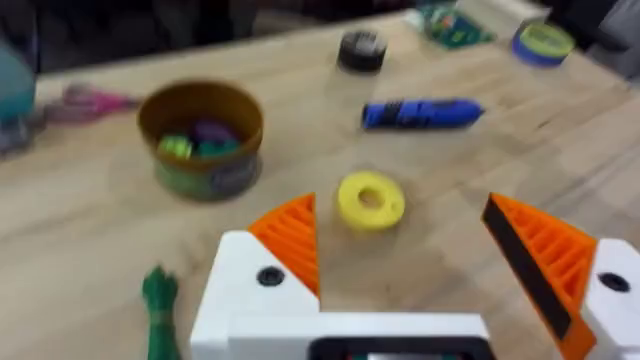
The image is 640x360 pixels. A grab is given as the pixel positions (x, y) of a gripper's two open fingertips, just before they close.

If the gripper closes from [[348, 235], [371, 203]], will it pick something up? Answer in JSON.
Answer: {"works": true}

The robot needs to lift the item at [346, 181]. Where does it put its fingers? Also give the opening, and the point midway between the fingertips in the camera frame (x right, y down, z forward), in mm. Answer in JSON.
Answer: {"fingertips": [[332, 188], [370, 204]], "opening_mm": 56, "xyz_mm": [46, 17, 487]}

